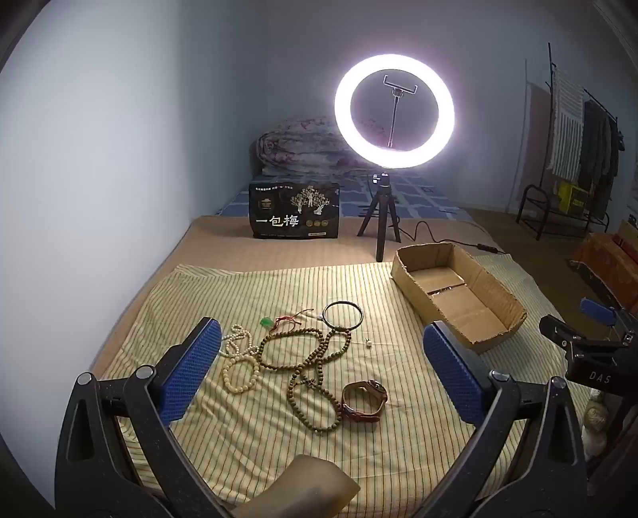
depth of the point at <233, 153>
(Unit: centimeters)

About 98.1 centimeters.

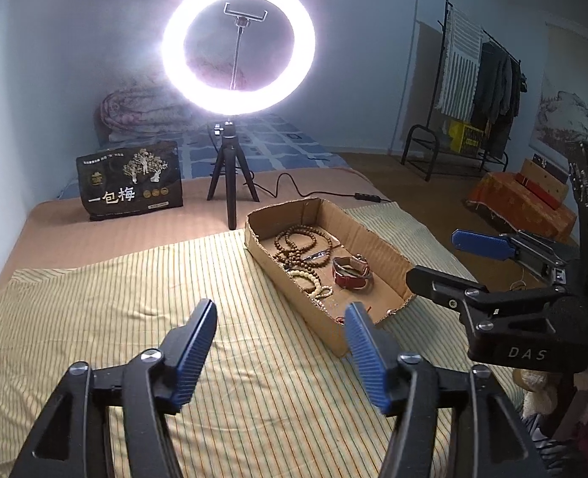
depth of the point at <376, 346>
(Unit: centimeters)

About 8.5 centimeters.

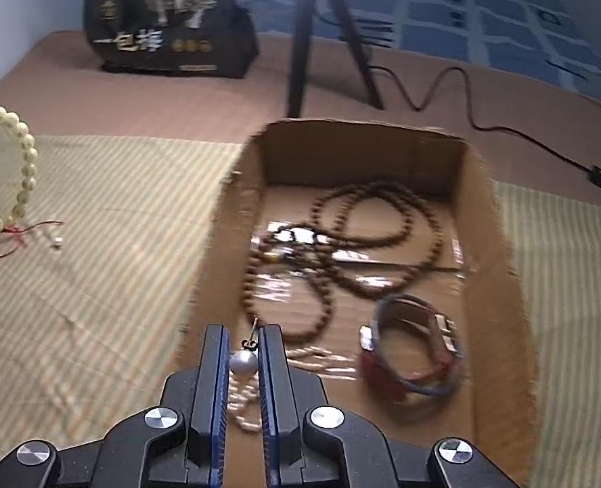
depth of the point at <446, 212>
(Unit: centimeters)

About 32.1 centimeters.

